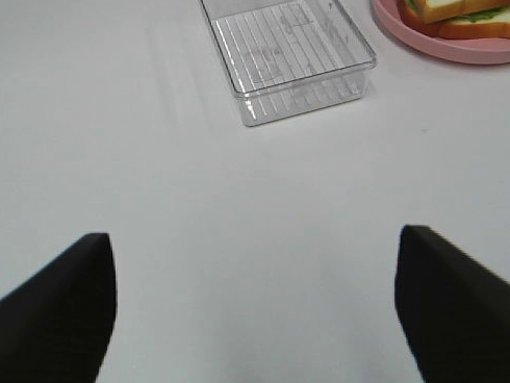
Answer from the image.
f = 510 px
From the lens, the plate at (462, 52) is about 50 cm away.
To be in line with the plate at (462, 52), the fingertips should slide 21 cm right.
